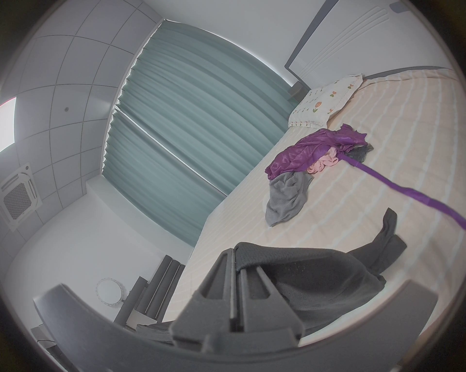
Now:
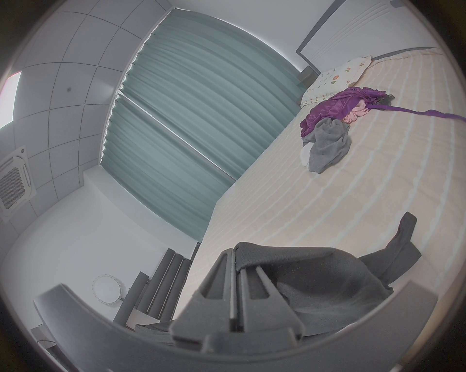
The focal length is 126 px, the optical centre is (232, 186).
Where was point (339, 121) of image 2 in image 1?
[301, 174]
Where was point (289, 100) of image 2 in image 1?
[279, 117]
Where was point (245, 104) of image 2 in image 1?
[234, 122]
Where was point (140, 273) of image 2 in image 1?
[140, 278]
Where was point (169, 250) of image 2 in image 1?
[166, 256]
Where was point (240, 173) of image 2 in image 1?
[230, 189]
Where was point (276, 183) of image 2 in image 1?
[245, 220]
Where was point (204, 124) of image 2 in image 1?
[195, 142]
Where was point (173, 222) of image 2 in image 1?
[170, 229]
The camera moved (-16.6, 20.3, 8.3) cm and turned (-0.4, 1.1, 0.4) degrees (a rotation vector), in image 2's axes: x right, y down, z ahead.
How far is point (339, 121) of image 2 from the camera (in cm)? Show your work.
Match in image 1: (301, 174)
Lens distortion: too large to triangulate
Depth: about 35.7 cm
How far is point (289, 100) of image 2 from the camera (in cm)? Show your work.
Match in image 1: (279, 117)
Lens distortion: too large to triangulate
Depth: about 130.4 cm
